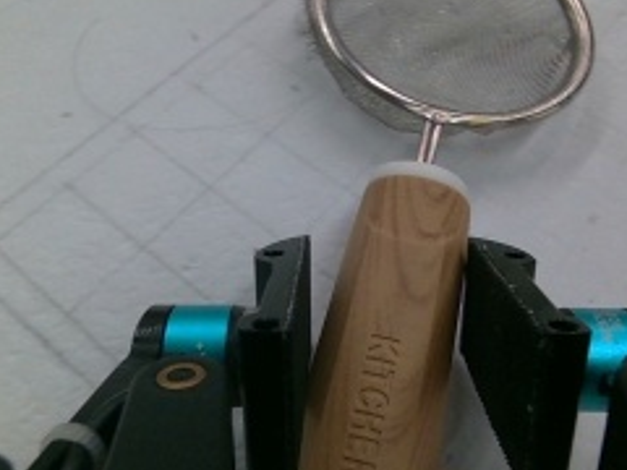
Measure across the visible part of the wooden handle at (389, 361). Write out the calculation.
Physical size ≈ 1.9 cm
Edge pixels: (320, 346), (448, 374)
Size in pixels = √((448 − 320)² + (374 − 346)²) = 131 px
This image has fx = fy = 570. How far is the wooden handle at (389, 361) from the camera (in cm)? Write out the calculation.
Distance = focal length × physical size ÷ size in pixels = 570 × 1.9 ÷ 131 = 8.3 cm
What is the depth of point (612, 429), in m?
0.065
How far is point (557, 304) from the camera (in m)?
0.120
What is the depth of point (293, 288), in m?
0.079
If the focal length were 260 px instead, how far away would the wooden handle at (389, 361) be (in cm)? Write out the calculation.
Distance = focal length × physical size ÷ size in pixels = 260 × 1.9 ÷ 131 = 3.8 cm
